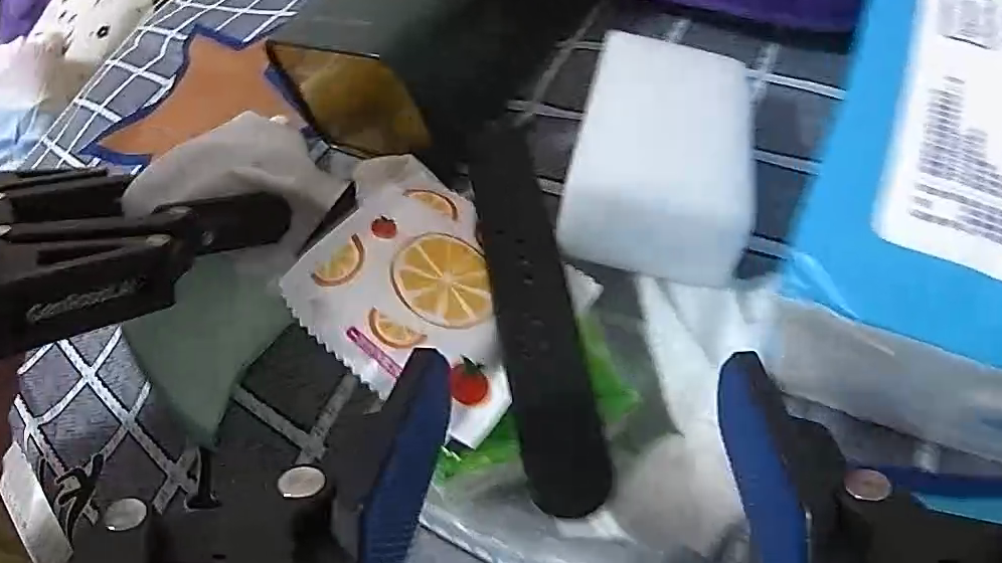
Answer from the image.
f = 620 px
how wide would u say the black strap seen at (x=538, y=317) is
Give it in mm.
20 millimeters
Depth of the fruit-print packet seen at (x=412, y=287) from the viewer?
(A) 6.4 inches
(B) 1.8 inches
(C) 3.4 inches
(A)
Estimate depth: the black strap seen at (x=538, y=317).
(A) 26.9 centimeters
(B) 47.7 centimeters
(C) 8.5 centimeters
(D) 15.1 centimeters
(D)
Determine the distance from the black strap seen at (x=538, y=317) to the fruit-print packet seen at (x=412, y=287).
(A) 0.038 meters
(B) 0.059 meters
(A)
